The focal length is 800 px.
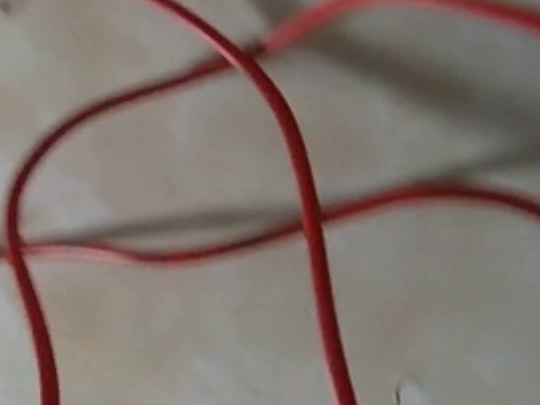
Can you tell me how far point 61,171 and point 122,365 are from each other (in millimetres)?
45

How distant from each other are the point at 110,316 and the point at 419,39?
84 millimetres

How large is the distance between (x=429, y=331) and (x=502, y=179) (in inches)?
1.14

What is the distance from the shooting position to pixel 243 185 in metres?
0.160

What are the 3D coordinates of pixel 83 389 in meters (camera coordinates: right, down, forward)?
(-0.041, 0.042, 0.172)

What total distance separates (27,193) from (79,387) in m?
0.046

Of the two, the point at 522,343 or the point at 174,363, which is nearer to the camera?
the point at 522,343

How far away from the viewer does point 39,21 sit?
0.586 feet

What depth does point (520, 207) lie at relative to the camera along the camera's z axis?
0.143m

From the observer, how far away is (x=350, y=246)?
15.2 cm

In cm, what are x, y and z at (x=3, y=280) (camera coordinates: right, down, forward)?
(-6.3, 1.8, 18.1)

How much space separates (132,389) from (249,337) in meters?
0.030

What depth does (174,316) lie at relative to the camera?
0.540 feet

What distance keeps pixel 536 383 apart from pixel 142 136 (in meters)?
0.088

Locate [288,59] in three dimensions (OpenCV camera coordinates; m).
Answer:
(0.003, -0.028, 0.157)

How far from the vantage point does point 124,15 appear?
0.170 metres

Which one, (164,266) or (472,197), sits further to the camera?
(164,266)

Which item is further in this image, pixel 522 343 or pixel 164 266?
pixel 164 266

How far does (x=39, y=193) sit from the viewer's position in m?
0.178

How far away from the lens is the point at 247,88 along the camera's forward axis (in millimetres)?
160

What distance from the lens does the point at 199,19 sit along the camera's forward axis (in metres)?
0.163
